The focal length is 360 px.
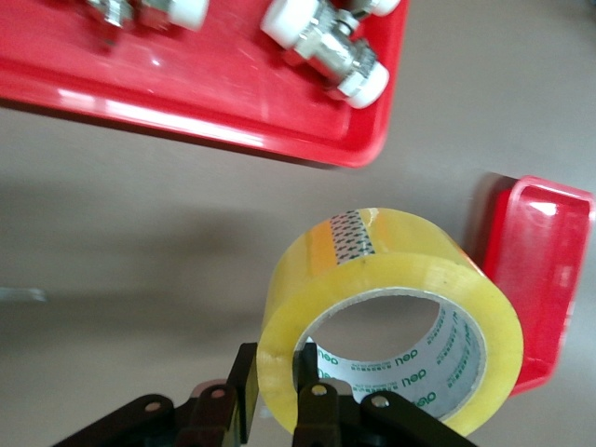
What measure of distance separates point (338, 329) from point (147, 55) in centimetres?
30.1

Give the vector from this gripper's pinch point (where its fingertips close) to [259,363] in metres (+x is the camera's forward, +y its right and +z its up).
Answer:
(-0.019, -0.006, 0.007)

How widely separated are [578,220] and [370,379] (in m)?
0.593

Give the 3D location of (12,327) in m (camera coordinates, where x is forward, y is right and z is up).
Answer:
(0.233, -0.188, -0.065)

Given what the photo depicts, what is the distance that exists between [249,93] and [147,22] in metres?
0.088

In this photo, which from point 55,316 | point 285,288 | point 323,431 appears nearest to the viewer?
point 323,431

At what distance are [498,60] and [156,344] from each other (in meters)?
0.490

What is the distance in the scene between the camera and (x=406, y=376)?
0.189 metres

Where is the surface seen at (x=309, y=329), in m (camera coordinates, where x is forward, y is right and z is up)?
(0.139, 0.003, -0.039)

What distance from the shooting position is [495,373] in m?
0.147

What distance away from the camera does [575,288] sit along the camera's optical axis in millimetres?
606

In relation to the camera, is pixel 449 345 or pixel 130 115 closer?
pixel 449 345

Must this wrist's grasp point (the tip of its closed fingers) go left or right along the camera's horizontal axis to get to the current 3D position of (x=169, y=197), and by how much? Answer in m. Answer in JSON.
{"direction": "left", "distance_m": 0.088}

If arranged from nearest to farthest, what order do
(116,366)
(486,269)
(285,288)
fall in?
(285,288)
(116,366)
(486,269)

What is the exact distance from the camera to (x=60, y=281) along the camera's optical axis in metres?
0.242

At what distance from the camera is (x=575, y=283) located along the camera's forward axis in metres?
0.607

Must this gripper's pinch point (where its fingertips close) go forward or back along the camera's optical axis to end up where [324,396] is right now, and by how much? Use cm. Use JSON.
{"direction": "back", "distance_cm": 5.0}

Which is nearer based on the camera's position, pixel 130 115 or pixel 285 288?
pixel 285 288

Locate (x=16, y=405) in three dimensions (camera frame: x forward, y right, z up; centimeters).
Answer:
(24.2, -19.2, -12.0)

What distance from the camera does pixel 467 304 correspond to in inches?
5.28

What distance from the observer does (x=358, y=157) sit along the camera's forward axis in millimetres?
321

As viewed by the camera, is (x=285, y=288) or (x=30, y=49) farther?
(x=30, y=49)

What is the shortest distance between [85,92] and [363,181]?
245 mm

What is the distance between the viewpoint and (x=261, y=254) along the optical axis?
318 millimetres

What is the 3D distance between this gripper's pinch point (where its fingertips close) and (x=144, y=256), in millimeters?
153

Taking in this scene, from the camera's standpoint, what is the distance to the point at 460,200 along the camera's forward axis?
0.450 meters

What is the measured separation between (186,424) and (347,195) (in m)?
0.276
